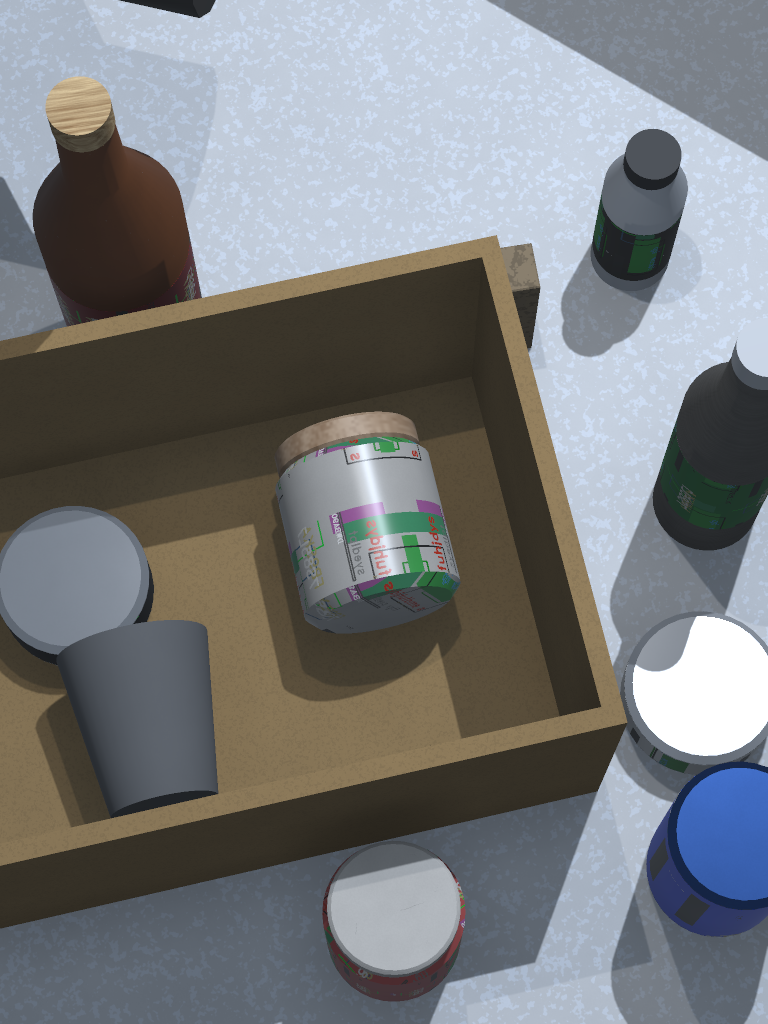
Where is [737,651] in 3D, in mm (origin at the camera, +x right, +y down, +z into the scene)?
(191, 75, 1250)

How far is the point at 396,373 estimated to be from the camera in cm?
130.2

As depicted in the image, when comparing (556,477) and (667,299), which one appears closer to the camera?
(556,477)

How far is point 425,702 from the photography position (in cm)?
127.5

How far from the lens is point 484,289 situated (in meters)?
1.19

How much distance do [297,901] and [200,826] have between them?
16.0cm

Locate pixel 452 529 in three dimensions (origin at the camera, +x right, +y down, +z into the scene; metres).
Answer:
(0.039, 0.010, 1.305)

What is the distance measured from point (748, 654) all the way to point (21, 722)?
1.307 feet

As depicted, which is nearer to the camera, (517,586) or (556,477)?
(556,477)

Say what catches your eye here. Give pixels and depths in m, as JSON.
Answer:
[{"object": "can", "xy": [72, 579], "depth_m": 1.261}, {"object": "bottle", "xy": [639, 212], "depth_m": 1.260}]

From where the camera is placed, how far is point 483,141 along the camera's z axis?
138.3 centimetres

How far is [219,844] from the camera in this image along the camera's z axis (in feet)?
3.79

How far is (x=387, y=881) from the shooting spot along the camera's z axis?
1144 millimetres

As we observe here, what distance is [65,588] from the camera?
1.26 metres

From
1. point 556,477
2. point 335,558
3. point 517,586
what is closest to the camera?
point 556,477

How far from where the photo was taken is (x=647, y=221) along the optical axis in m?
1.26

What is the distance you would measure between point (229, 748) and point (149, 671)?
8.9cm

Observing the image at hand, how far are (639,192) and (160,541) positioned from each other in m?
0.33
